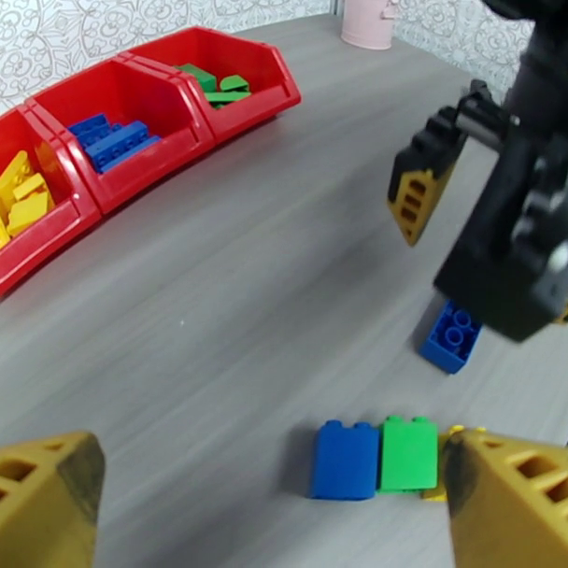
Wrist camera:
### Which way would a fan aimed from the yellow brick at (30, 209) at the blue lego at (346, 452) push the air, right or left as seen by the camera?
right

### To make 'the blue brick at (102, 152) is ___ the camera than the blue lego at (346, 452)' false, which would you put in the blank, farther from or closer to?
closer to

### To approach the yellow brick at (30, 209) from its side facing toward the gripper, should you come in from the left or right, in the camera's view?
right

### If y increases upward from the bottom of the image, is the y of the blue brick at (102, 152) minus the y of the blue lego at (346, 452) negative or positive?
positive

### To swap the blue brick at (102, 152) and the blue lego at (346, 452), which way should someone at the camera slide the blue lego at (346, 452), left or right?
left

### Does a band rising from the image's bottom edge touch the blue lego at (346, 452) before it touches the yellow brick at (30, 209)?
yes

